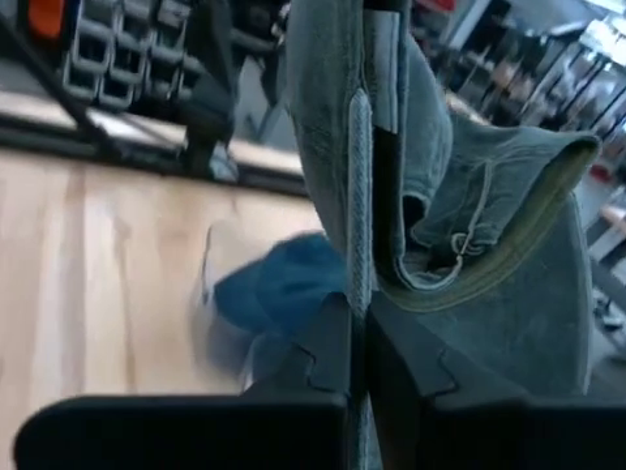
the spot at pixel (279, 209) depth (from camera)	82 cm
direct distance the spot at pixel (72, 111)–the spot at pixel (121, 183)	12 cm
nearest to cam (the spot at pixel (544, 443)|the spot at pixel (72, 111))	the spot at pixel (544, 443)
est. distance the spot at pixel (544, 443) to the spot at pixel (275, 156)	95 cm
depth order the spot at pixel (395, 144) vs the spot at pixel (367, 319) - farther	the spot at pixel (395, 144)
range to the spot at pixel (121, 183)	65 cm
the spot at pixel (275, 156) camera distance	96 cm
range the spot at pixel (367, 319) to the spot at pixel (395, 144)	5 cm
